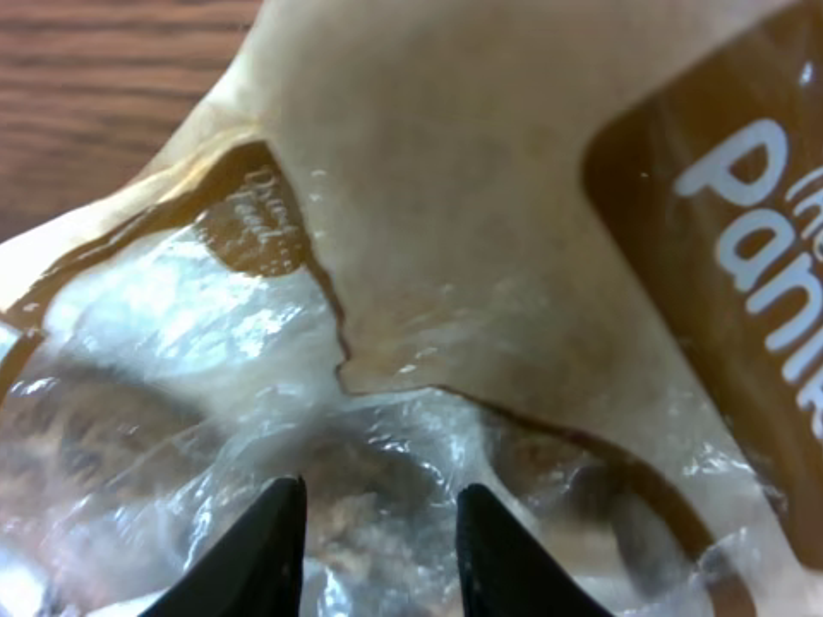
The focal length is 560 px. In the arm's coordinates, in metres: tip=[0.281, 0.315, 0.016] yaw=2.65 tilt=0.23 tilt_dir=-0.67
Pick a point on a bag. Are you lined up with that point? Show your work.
Bag: at (530, 257)
Going straight down, the gripper lands at: (395, 479)
Offset right in the image ≈ 0.021 m
Offset up in the image ≈ 0.042 m
Image right, in the arm's axes = (cos(yaw), sin(yaw)) = (cos(2.65), sin(2.65)) = (-0.882, 0.472)
Image up, in the arm's axes = (-sin(yaw), cos(yaw)) = (-0.472, -0.882)
Move = offset right × image right + offset up × image up = 0.021 × (-0.882, 0.472) + 0.042 × (-0.472, -0.882) = (-0.038, -0.027) m
New position = tip + move = (0.281, 0.315) + (-0.038, -0.027) = (0.243, 0.288) m
Length of the move = √((-0.038)² + (-0.027)²) = 0.047 m
Lined up (within 0.02 m)? 0.047 ≥ 0.02, so no
